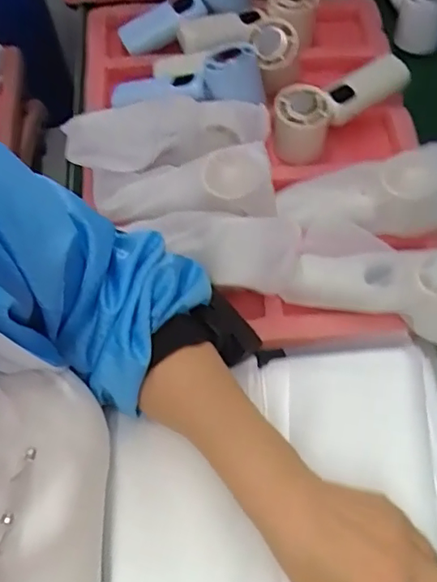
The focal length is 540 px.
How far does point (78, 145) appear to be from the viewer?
20.29 inches

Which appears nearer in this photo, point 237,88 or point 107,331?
point 107,331

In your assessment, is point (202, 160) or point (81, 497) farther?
point (202, 160)

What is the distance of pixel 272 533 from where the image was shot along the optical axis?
1.064 ft

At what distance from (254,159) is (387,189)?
4.63 inches

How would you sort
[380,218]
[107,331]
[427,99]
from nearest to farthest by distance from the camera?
[107,331] → [380,218] → [427,99]

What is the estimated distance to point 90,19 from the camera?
0.622 meters

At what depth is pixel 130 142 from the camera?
1.686ft

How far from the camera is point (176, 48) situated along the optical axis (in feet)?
1.977

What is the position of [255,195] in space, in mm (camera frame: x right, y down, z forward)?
(32, -79, 457)

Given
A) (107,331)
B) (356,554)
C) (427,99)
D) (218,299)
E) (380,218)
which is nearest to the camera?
(356,554)

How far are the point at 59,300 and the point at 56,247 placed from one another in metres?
0.038

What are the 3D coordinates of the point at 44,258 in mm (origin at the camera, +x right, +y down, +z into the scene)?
(-96, -17, 306)

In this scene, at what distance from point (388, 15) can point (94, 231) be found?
540 mm

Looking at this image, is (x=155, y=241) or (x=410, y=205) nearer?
(x=155, y=241)

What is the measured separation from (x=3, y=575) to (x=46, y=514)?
3.5cm

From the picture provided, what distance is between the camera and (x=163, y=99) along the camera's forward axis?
0.542 metres

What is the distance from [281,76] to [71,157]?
22.3cm

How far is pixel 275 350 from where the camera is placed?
0.467 metres

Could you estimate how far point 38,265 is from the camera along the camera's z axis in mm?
305

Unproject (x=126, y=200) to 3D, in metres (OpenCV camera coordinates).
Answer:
(-0.082, -0.081, 0.501)

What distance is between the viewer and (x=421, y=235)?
0.492m

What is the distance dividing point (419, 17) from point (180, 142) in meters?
0.371
